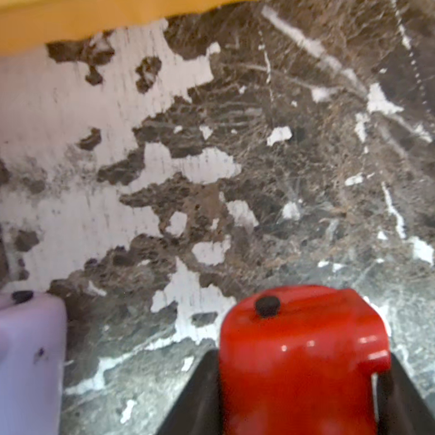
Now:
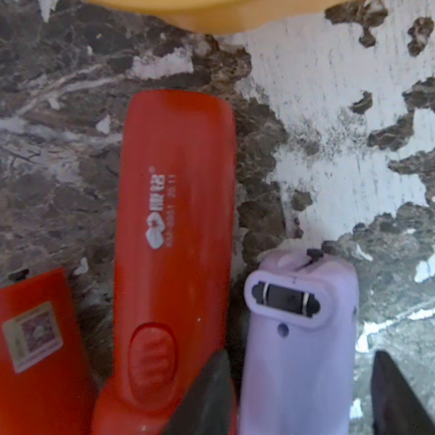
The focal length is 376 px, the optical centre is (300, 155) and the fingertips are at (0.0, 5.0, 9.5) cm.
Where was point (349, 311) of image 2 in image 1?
[29, 354]
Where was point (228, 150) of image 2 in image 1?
out of view
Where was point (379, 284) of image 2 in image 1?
[114, 318]
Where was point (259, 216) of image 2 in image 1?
out of view
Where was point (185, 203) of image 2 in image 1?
out of view
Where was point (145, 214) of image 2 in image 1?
out of view
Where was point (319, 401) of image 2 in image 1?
out of view
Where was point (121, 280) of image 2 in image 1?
out of view
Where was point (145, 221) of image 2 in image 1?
out of view
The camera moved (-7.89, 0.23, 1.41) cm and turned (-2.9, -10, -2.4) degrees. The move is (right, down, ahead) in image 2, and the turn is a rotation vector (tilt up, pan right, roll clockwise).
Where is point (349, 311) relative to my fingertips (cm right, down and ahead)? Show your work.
In image 1: (29, 354)
Lens distortion: small
With the camera's turn undone = (29, 354) rotated by (2.9, 10, 2.4) degrees = (117, 303)
Shift in x = 117 - 349 = -232 px
Pixels from centre = 117 - 300 = -183 px
Depth = (focal length × move right - pixels from centre × move ahead) / shift = (376 × (-7.89) - (-183) × 1.41) / (-232) = (-2966.64 - (-258.03)) / (-232) = -2708.61 / (-232) = 11.7 cm
Right of the camera ≈ 1.5 cm
Down from the camera ≈ 4.5 cm
From the fingertips = (right, down, depth) - fingertips = (1.5, 4.5, 11.7) - (0.0, 5.0, 9.5) = (1.5, -0.5, 2.2) cm
Between the fingers? no
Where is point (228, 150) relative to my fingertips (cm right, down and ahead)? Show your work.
In image 1: out of view, so can't triangulate
Depth ≈ 11.9 cm
Right of the camera = (x - centre x) × depth / focal length = (228 - 300) × 11.9 / 376 = -2.3 cm
Down from the camera = (y - centre y) × depth / focal length = (150 - 155) × 11.9 / 376 = -0.2 cm
From the fingertips = (right, down, depth) - fingertips = (-2.3, -0.2, 11.9) - (0.0, 5.0, 9.5) = (-2.3, -5.2, 2.4) cm
Between the fingers? no
